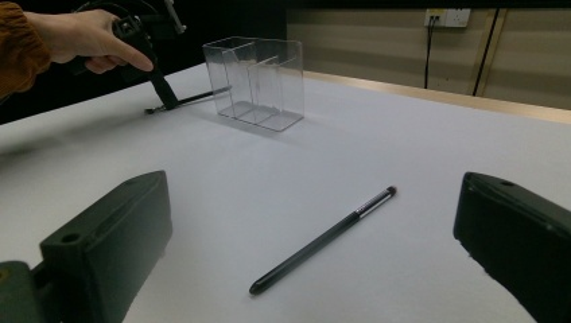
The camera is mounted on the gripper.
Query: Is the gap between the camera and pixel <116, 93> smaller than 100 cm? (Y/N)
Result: Y
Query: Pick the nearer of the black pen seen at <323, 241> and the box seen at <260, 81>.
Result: the black pen
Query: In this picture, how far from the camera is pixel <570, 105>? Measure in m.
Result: approximately 1.18 m
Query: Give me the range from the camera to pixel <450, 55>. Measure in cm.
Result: approximately 133 cm
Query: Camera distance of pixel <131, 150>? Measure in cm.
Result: approximately 37 cm
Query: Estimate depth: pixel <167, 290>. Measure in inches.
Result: approximately 8 in
